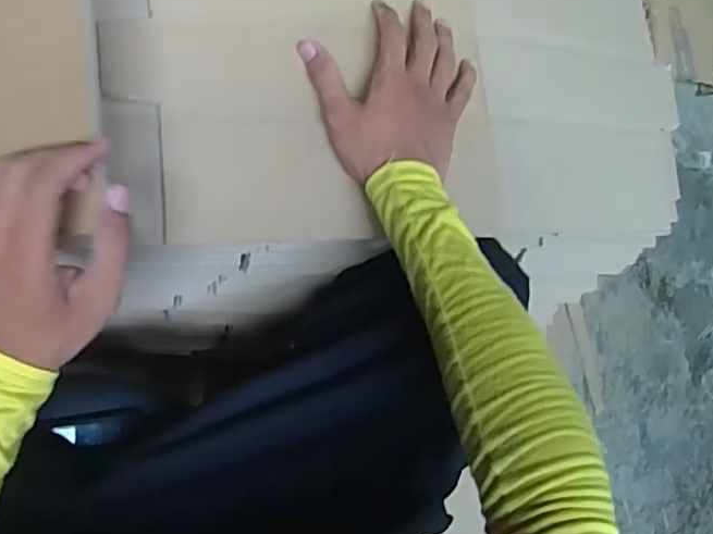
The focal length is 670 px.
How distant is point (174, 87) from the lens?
1.541ft

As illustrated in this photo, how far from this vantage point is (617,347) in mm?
1436

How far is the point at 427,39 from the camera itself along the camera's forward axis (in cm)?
52.2

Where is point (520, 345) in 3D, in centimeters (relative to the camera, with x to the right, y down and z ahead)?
(10.1, 4.4, 39.4)

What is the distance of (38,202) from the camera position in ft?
0.99

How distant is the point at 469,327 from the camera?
1.357 ft

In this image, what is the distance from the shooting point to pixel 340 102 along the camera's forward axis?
496mm

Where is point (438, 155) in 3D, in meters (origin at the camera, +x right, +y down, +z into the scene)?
(0.067, -0.084, 0.518)

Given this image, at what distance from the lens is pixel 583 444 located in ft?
1.16

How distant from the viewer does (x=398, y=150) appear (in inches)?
19.45

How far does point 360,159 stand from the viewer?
49.2 cm

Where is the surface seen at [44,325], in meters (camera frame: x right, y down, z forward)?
(-0.164, 0.031, 0.326)
